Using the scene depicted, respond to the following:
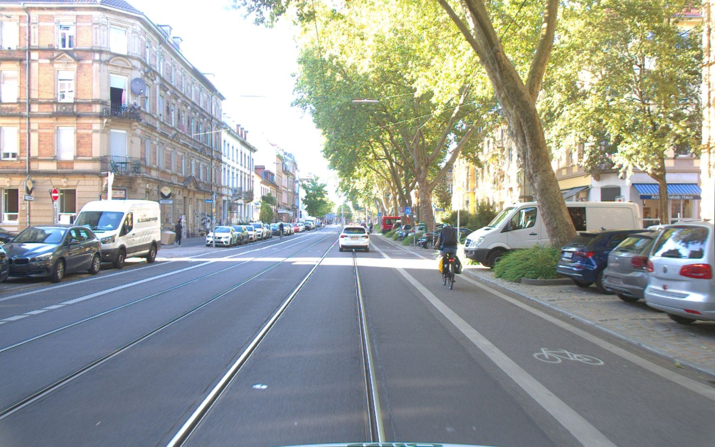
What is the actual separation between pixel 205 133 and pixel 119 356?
57398 millimetres

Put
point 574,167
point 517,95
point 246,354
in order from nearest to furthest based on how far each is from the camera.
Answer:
point 246,354
point 517,95
point 574,167

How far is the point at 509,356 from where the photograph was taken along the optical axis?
7.48 metres

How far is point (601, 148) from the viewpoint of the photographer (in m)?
34.0

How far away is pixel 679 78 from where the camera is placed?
32049 mm

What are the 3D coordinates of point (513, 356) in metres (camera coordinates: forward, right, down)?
(7.44, 1.86, 1.61)

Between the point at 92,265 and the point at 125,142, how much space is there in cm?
2385

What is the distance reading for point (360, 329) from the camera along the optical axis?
29.4ft

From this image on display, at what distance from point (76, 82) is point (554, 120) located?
101ft

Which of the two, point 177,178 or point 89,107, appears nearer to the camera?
point 89,107

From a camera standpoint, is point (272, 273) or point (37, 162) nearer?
point (272, 273)

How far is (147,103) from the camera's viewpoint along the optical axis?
44700 mm

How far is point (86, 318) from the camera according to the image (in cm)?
1004

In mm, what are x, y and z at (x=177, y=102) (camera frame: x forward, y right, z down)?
(51600, -15944, -9584)

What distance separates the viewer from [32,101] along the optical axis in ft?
131

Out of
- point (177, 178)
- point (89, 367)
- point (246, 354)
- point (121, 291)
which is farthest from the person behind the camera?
point (177, 178)

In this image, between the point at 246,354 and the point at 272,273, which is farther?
the point at 272,273

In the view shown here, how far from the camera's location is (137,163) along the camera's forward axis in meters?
41.8

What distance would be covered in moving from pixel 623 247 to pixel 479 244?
841 cm

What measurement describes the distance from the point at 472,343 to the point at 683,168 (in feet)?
128

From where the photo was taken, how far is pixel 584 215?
66.5 ft

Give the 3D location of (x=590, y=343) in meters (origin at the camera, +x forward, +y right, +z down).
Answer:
(8.57, 3.24, 1.68)

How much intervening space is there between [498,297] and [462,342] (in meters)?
5.96
